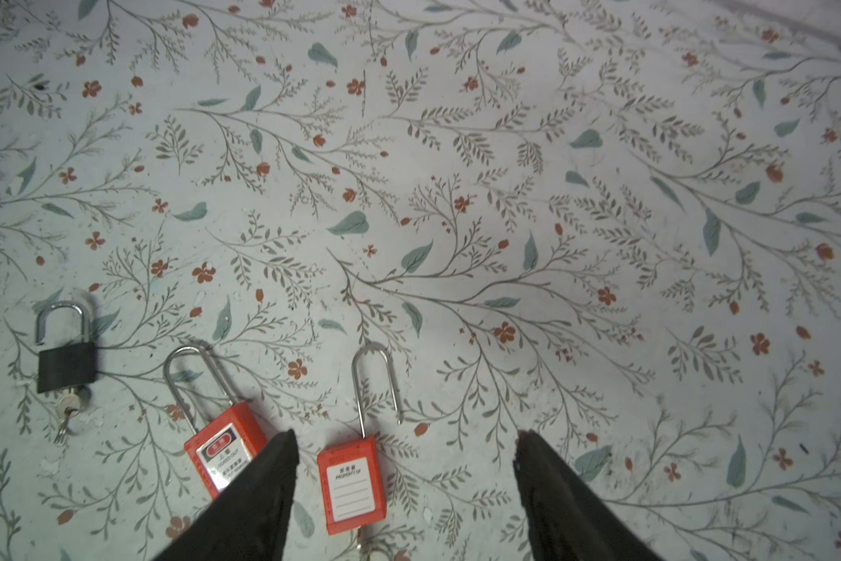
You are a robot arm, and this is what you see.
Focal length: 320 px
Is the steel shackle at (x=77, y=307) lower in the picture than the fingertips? No.
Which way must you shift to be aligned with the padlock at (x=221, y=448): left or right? Left.
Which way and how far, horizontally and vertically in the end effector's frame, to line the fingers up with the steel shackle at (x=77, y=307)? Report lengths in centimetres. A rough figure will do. Left 24 cm, down 4 cm.
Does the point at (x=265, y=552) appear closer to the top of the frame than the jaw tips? No.
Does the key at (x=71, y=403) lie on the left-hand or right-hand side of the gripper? Left.
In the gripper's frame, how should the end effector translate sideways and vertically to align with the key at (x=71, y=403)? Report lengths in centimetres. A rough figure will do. Left 24 cm, down 9 cm.
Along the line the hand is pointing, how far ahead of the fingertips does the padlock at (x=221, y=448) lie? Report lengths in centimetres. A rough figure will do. About 8 cm.
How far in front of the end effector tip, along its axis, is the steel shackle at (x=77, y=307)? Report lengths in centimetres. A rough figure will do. About 14 cm.
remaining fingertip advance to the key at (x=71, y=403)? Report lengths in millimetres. About 102 mm.
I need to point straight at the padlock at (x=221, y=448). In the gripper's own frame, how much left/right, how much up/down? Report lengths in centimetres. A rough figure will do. Left 12 cm, down 11 cm.
